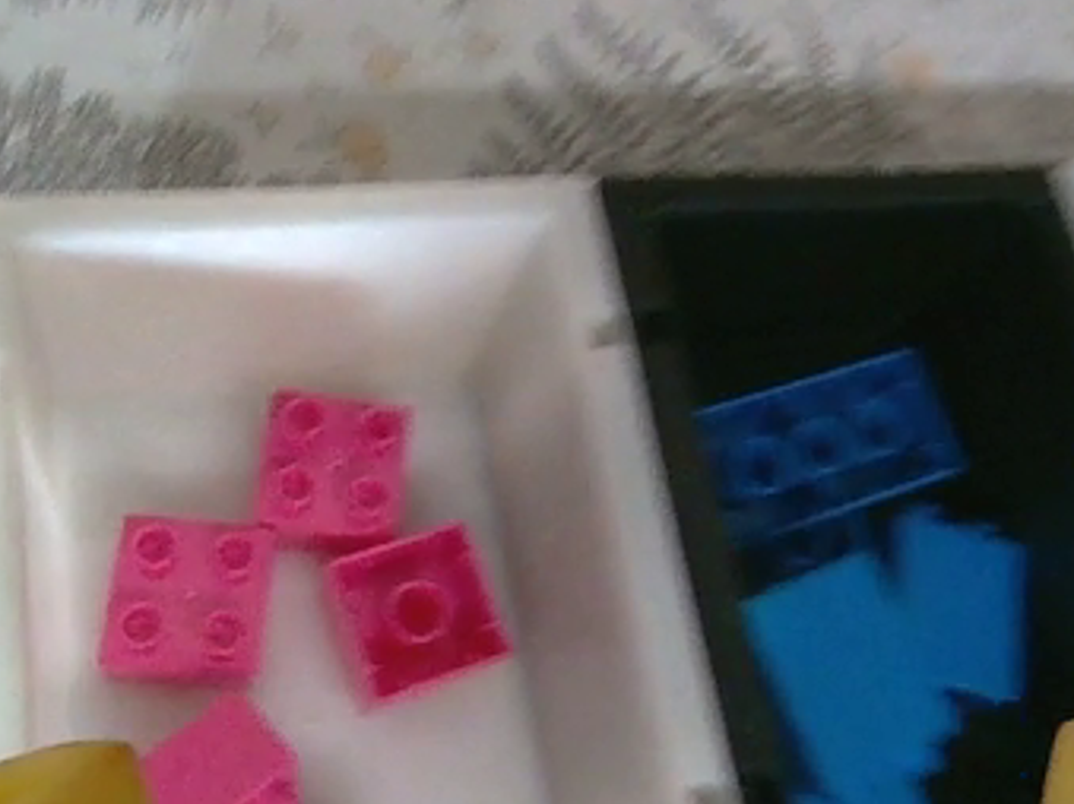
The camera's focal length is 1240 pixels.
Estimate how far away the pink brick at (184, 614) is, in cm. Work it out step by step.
Actual span: about 3.3 cm
Endpoints: (177, 681), (196, 521)
Span in pixels = sqrt((196 - 177)^2 + (681 - 521)^2) = 161 px
Distance = focal length * actual span / span in pixels = 1240 * 3.3 / 161 = 25.4 cm
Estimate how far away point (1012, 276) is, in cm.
29.8
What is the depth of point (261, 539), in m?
0.261
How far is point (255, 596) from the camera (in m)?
0.256
